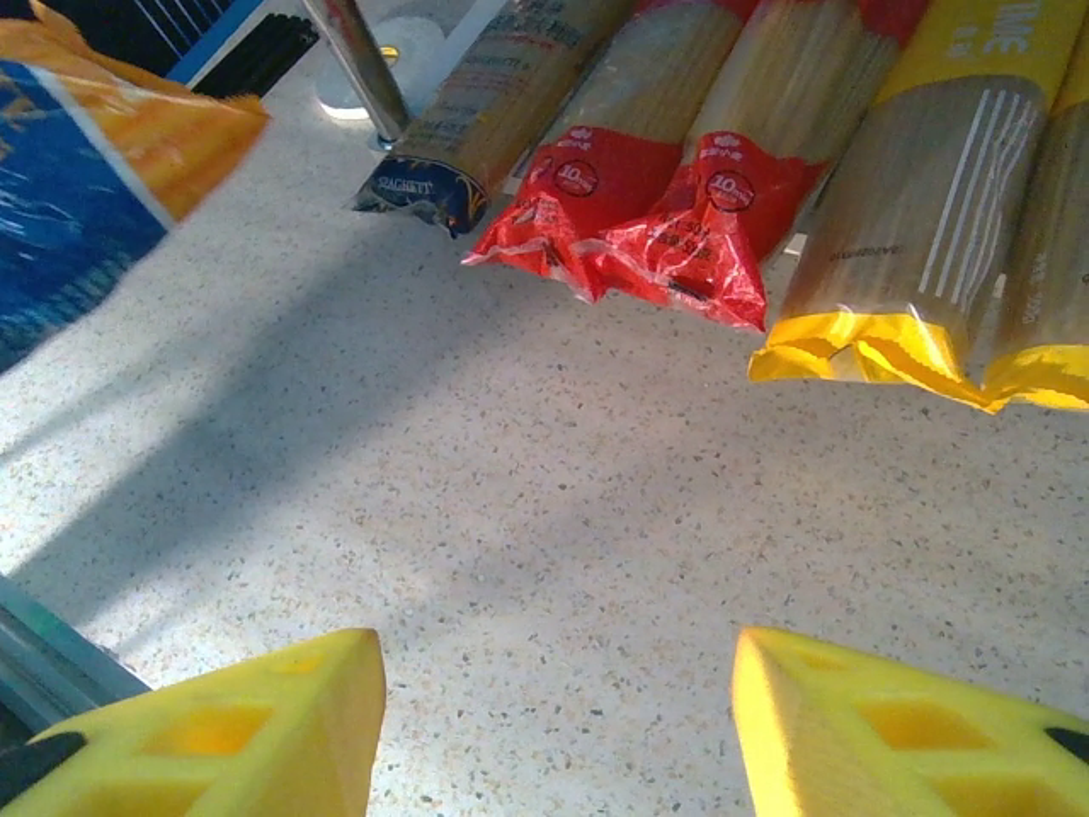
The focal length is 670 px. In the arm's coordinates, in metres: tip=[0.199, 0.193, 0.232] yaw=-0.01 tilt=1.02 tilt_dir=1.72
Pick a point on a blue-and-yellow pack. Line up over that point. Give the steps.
Blue-and-yellow pack: pixel (484, 111)
Where the gripper would land: (688, 759)
Error right in the image ≈ -0.069 m
Error up in the image ≈ 0.311 m
Image right, in the arm's axes = (cos(yaw), sin(yaw)) = (cos(-0.01), sin(-0.01)) = (1.000, -0.010)
Image up, in the arm's axes = (-sin(yaw), cos(yaw)) = (0.010, 1.000)
Move = error right × image right + error up × image up = -0.069 × (1.000, -0.010) + 0.311 × (0.010, 1.000) = (-0.066, 0.312) m
Goal = tip + move = (0.199, 0.193) + (-0.066, 0.312) = (0.133, 0.505) m
Length of the move = √((-0.066)² + 0.312²) = 0.319 m
Lined up before moving (within 0.02 m)? 0.319 ≥ 0.02, so no
